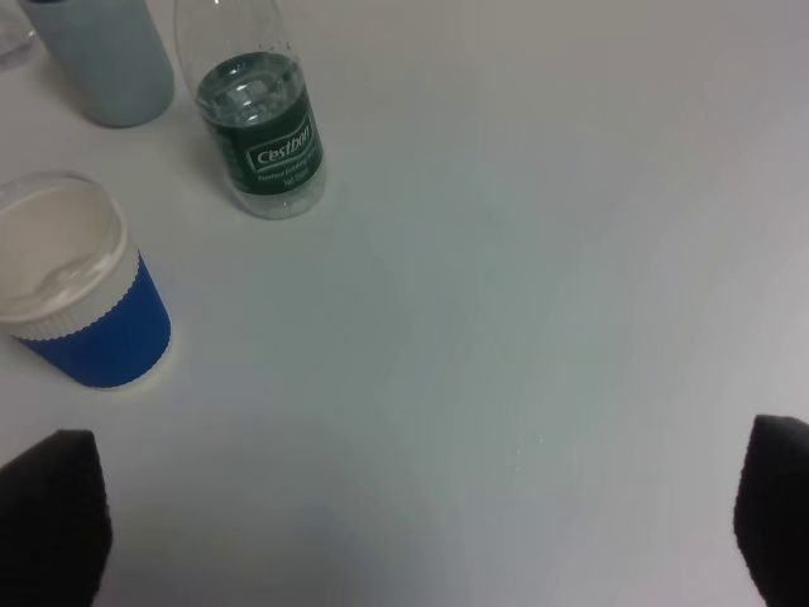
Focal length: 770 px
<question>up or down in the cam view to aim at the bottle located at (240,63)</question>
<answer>Up</answer>
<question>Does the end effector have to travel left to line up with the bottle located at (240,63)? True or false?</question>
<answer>True</answer>
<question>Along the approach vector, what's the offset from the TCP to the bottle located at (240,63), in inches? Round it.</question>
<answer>11 inches</answer>
